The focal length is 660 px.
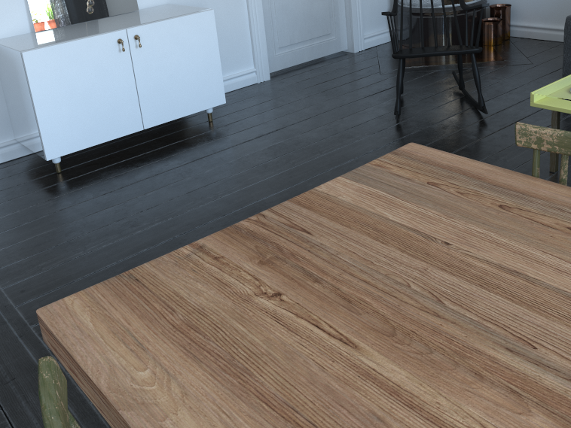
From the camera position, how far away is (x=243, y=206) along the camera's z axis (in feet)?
10.3

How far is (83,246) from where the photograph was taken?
9.61 feet

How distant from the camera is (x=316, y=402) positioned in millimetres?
953

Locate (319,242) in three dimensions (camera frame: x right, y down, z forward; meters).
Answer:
(0.07, 0.05, 1.34)

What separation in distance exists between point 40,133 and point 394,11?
226 centimetres

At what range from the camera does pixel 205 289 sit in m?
1.22

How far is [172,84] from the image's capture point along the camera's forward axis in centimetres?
393

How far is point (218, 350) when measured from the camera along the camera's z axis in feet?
3.50

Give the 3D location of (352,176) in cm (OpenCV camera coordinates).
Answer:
(16, -9, 160)

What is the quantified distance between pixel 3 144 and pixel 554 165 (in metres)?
3.06

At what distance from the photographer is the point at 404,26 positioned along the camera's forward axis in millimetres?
5519

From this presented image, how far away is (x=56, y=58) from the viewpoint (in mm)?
3425

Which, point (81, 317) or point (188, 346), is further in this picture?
point (81, 317)

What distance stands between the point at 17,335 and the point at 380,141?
215 centimetres

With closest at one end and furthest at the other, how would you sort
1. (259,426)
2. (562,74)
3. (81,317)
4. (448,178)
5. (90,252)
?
1. (259,426)
2. (81,317)
3. (448,178)
4. (90,252)
5. (562,74)

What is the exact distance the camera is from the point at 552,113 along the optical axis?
9.91 ft

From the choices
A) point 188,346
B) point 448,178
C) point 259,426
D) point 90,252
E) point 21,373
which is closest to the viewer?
point 259,426

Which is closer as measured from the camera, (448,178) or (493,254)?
(493,254)

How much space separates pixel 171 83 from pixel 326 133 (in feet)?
3.23

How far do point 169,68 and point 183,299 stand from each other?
2.91m

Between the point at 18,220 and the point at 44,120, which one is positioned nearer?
the point at 18,220

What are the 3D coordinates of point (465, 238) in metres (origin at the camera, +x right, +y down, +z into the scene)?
(0.34, 0.05, 1.30)

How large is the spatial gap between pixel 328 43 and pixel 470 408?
15.8 feet
